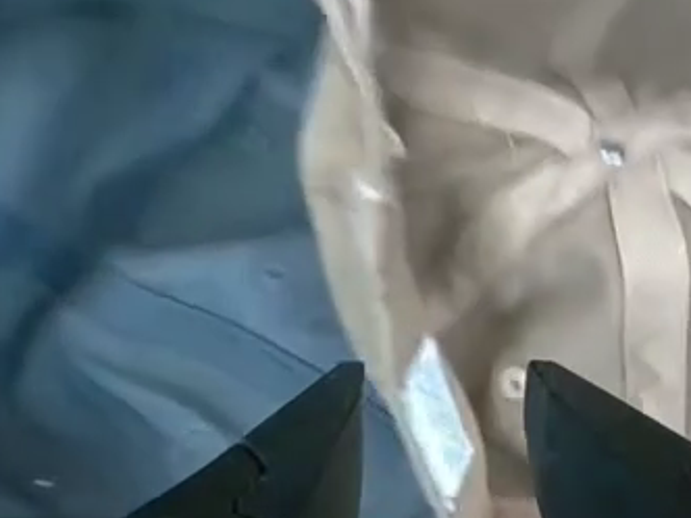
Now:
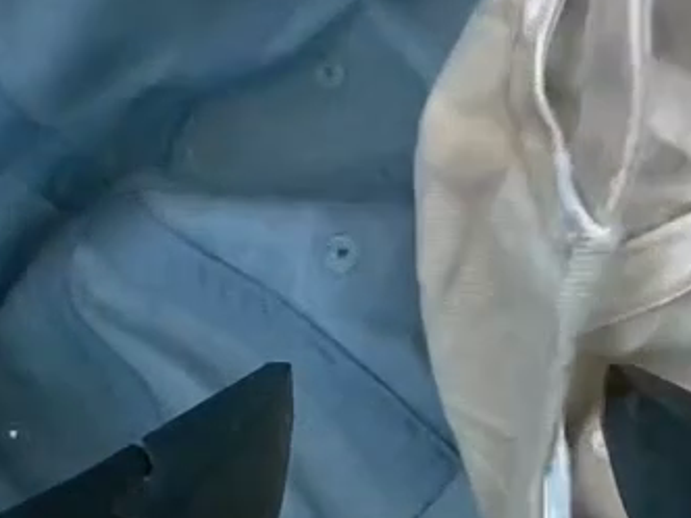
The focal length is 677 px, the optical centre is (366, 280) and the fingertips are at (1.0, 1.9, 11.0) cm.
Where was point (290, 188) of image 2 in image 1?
[224, 233]
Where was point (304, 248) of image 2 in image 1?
[244, 279]
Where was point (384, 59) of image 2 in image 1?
[277, 113]
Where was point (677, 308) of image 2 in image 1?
[531, 259]
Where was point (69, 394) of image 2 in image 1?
[77, 437]
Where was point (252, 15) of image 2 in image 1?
[170, 104]
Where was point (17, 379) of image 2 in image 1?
[34, 433]
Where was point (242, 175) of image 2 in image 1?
[189, 230]
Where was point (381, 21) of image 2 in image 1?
[274, 87]
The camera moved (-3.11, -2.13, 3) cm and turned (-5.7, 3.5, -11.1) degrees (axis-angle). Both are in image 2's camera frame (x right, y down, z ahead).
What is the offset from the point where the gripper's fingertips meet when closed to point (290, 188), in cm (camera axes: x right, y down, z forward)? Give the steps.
Same point in image 1: (224, 233)
Lens distortion: small
Without the rotation = (224, 233) rotated by (5.7, -3.5, 11.1) degrees = (197, 132)
Disparity in x = 197 - 290 = -93 px
Pixels from centre = 197 - 366 = -169 px
Depth = (focal length × move right - pixels from centre × move ahead) / disparity = (677 × (-3.11) - (-169) × 3) / (-93) = (-2105.47 - (-507)) / (-93) = -1598.47 / (-93) = 17.2 cm
Right of the camera = (x - centre x) × depth / focal length = (290 - 366) × 17.2 / 677 = -1.9 cm
Down from the camera = (y - centre y) × depth / focal length = (188 - 280) × 17.2 / 677 = -2.3 cm
Offset = (right, down, depth) - fingertips = (-1.9, -2.3, 17.2) - (1.0, 1.9, 11.0) = (-2.9, -4.2, 6.2) cm
Would the fingertips close on that exact spot? no
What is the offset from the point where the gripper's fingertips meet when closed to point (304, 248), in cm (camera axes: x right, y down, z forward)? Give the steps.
Same point in image 1: (244, 279)
Lens distortion: small
Without the rotation = (244, 279) rotated by (5.7, -3.5, 11.1) degrees = (209, 183)
Disparity in x = 209 - 304 = -95 px
Pixels from centre = 209 - 366 = -157 px
Depth = (focal length × move right - pixels from centre × move ahead) / disparity = (677 × (-3.11) - (-157) × 3) / (-95) = (-2105.47 - (-471)) / (-95) = -1634.47 / (-95) = 17.2 cm
Right of the camera = (x - centre x) × depth / focal length = (304 - 366) × 17.2 / 677 = -1.6 cm
Down from the camera = (y - centre y) × depth / focal length = (248 - 280) × 17.2 / 677 = -0.8 cm
Offset = (right, down, depth) - fingertips = (-1.6, -0.8, 17.2) - (1.0, 1.9, 11.0) = (-2.6, -2.7, 6.2) cm
Would the fingertips close on that exact spot? no
